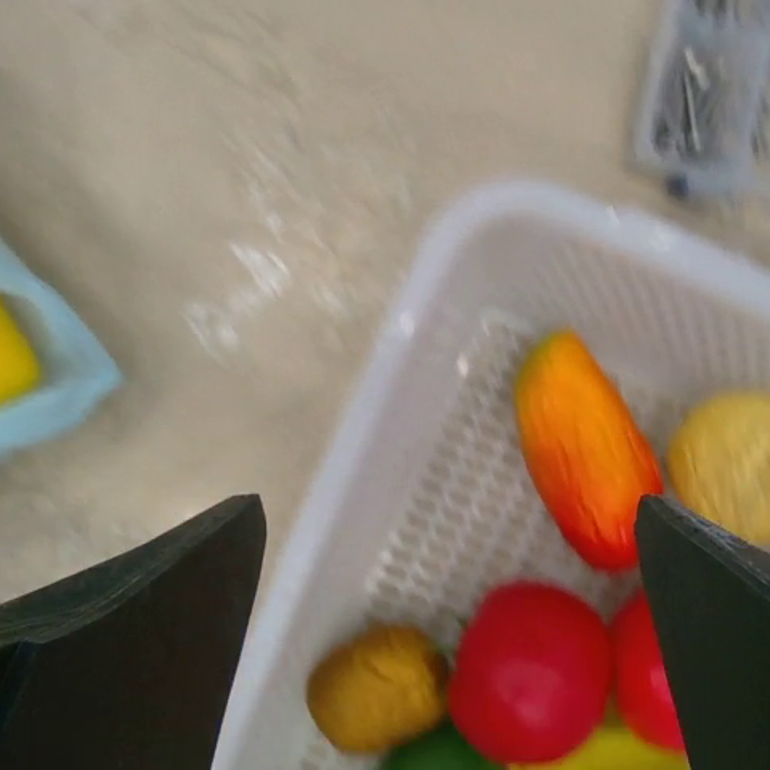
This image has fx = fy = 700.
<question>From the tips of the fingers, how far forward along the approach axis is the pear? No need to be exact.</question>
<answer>Looks like 10 cm.</answer>
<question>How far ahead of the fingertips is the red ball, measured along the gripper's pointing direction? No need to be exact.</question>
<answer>Approx. 3 cm.</answer>
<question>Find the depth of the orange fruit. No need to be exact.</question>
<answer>Maybe 31 cm.</answer>
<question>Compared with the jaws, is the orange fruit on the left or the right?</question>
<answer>The orange fruit? right.</answer>
